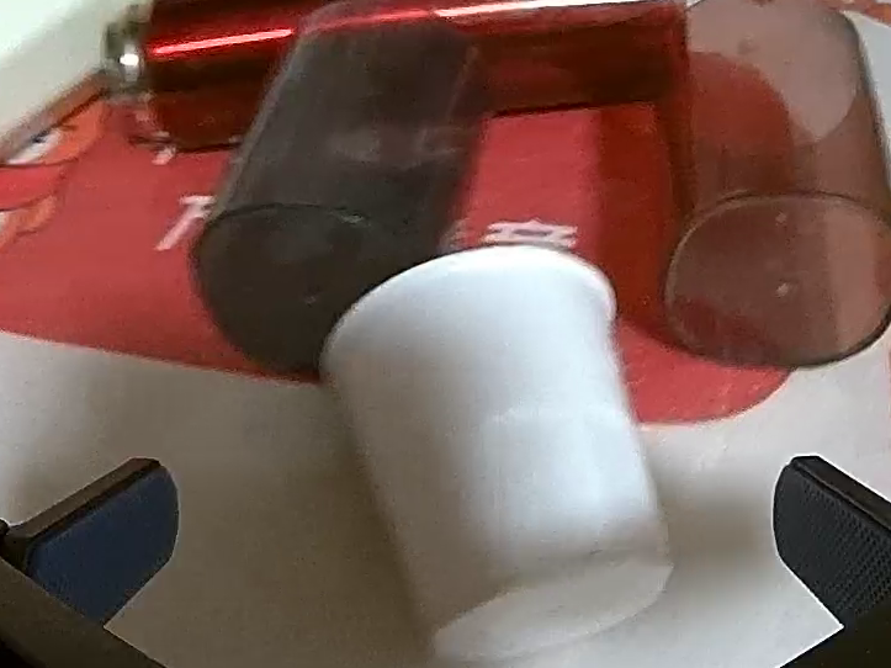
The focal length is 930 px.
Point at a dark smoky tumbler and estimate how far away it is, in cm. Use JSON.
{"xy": [341, 189], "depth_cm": 21.6}
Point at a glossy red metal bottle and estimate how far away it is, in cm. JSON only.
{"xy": [581, 26], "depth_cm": 29.6}
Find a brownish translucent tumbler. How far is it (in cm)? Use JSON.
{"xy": [785, 201], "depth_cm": 19.8}
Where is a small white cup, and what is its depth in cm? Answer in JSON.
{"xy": [508, 448], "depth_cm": 16.5}
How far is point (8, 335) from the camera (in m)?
0.27
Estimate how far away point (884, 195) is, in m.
0.20
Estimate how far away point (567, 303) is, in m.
0.19
